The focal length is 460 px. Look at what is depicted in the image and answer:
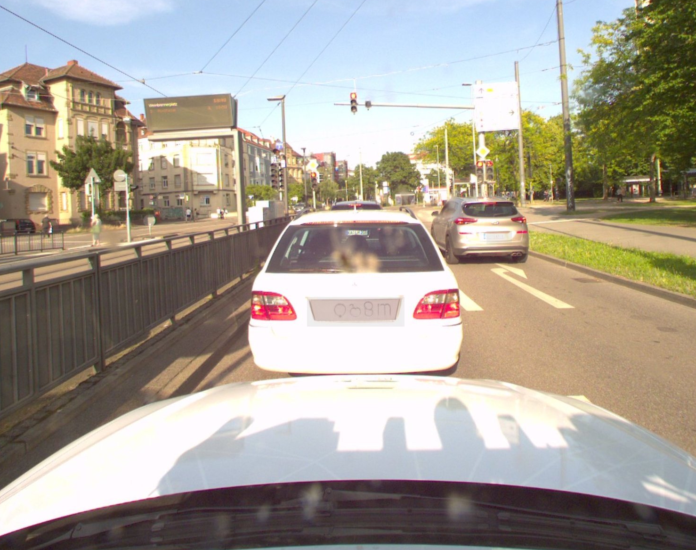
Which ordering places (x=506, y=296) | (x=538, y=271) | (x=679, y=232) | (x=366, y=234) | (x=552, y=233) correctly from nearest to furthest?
(x=366, y=234) → (x=506, y=296) → (x=538, y=271) → (x=679, y=232) → (x=552, y=233)

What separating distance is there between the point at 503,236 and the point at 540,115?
45.7 meters

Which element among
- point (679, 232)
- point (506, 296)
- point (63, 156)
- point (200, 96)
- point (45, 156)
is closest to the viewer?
point (506, 296)

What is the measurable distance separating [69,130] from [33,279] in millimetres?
52828

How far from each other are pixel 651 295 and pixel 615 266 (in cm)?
214

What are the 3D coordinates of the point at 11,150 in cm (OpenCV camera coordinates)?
(-3254, -1190, 4343)

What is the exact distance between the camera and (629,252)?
10.2 meters

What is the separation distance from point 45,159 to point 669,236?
175 feet

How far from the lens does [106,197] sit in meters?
42.9

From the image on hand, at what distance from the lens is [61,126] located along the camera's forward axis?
4601cm

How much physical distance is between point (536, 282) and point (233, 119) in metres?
6.43

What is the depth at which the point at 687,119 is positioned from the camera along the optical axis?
13656 mm

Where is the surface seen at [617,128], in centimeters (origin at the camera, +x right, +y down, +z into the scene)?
(1275, -681, 2055)

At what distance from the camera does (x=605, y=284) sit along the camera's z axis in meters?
8.22

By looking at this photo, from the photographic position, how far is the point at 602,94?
20.1 metres

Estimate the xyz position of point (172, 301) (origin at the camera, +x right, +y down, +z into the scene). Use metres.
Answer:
(-1.97, 0.27, 5.27)

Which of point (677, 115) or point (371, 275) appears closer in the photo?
point (371, 275)

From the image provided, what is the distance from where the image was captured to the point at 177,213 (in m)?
75.6

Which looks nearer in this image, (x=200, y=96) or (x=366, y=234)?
(x=366, y=234)

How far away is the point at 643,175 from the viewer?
61.7 meters

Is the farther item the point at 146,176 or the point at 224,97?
the point at 146,176

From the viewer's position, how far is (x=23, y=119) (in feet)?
145

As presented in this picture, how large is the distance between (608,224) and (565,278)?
1112cm
